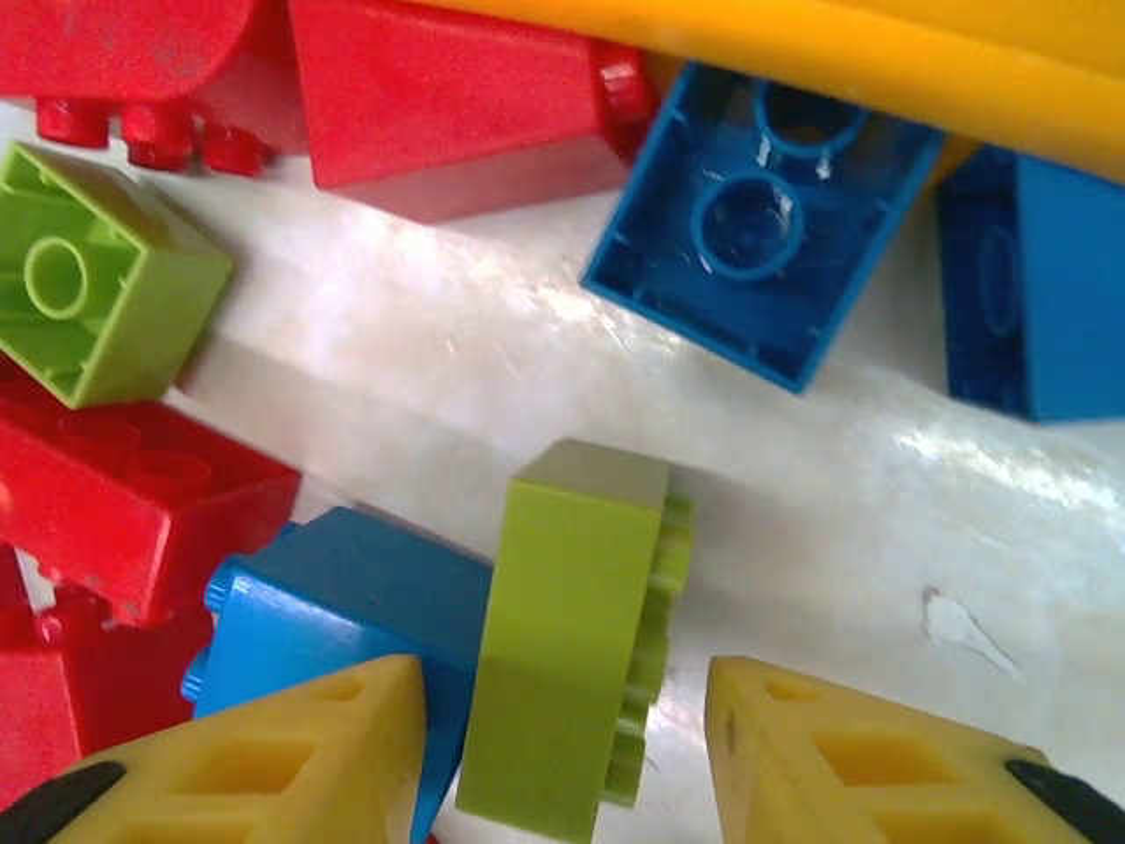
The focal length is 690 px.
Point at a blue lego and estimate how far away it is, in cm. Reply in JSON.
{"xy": [770, 192], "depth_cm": 8.6}
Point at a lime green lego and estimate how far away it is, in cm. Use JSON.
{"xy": [111, 285], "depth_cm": 11.4}
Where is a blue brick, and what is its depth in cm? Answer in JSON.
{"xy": [1032, 241], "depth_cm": 6.9}
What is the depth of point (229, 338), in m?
0.132
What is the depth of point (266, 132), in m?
0.110
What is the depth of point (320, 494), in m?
0.131
